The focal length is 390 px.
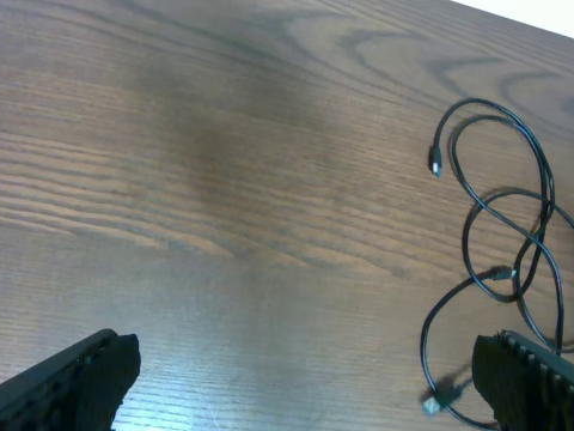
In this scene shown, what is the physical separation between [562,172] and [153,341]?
0.50 metres

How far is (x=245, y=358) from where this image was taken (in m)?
0.35

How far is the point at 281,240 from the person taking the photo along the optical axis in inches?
14.88

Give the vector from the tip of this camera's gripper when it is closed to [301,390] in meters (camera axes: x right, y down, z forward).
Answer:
(0.010, 0.127, 0.260)

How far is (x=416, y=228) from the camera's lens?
40.7 centimetres

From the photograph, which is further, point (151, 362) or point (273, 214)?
point (273, 214)

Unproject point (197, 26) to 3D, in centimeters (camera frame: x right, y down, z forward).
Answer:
(-9.1, -19.4, 40.3)

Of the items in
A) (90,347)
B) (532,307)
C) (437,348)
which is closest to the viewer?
(90,347)

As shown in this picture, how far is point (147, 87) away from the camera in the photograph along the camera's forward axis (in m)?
0.38

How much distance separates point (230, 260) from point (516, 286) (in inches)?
12.34

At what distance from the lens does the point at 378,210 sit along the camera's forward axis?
0.40 metres

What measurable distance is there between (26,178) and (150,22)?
19.0cm

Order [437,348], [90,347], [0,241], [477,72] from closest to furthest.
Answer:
[90,347], [0,241], [437,348], [477,72]

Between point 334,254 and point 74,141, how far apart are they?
0.858 ft

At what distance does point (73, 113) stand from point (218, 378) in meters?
0.27

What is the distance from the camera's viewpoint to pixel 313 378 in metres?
0.36

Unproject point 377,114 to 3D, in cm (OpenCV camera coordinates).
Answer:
(10.0, -11.2, 42.4)

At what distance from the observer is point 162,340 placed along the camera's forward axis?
0.34m

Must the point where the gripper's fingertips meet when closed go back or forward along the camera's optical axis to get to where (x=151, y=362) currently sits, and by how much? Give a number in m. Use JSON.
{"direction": "forward", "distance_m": 0.242}

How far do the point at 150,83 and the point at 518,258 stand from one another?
1.423 feet

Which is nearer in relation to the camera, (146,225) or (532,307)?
(146,225)

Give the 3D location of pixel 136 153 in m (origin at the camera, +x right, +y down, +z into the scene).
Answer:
(-0.138, -0.057, 0.368)

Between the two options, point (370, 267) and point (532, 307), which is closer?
point (370, 267)

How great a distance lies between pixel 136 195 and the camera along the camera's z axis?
1.184ft

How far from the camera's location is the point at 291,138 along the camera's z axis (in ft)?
1.31

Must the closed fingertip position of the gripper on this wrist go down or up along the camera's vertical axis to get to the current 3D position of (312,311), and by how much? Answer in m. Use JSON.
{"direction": "down", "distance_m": 0.058}

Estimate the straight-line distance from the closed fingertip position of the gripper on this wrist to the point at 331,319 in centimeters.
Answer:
28.8
